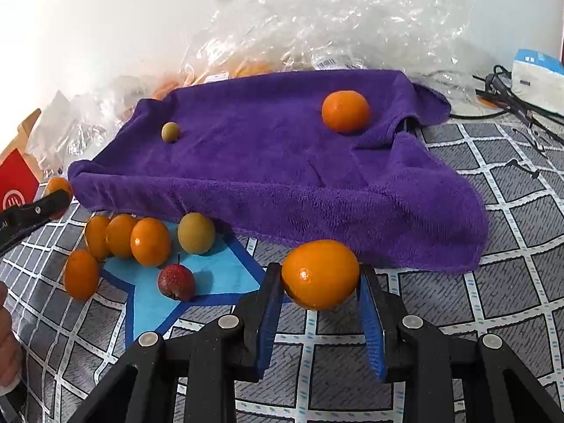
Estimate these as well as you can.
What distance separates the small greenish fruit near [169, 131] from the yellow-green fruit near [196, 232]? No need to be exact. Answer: 0.18 meters
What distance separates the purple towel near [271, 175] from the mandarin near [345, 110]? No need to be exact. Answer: 0.08 meters
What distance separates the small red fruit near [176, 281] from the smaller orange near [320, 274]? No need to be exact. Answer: 0.09 meters
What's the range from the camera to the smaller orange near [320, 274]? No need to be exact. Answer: 0.10 meters
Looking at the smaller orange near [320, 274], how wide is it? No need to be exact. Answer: 0.03 meters
